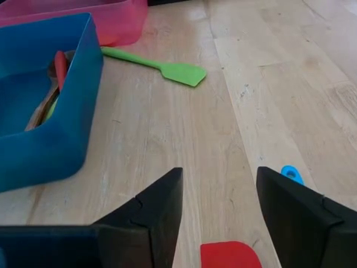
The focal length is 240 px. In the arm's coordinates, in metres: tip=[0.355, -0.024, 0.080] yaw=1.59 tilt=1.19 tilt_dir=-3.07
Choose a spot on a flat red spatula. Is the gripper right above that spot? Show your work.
Flat red spatula: pixel (229, 255)
Going straight down, the gripper lands at: (227, 249)
Error right in the image ≈ 0.001 m
Error up in the image ≈ -0.004 m
Image right, in the arm's axes = (cos(yaw), sin(yaw)) = (cos(1.59), sin(1.59)) = (-0.019, 1.000)
Image up, in the arm's axes = (-sin(yaw), cos(yaw)) = (-1.000, -0.019)
Move = error right × image right + error up × image up = 0.001 × (-0.019, 1.000) + (-0.004) × (-1.000, -0.019) = (0.004, 0.001) m
New position = tip + move = (0.355, -0.024) + (0.004, 0.001) = (0.359, -0.023) m
Distance to move = √(0.004² + 0.001²) = 0.004 m
Lined up (within 0.02 m)? 0.004 < 0.02, so yes
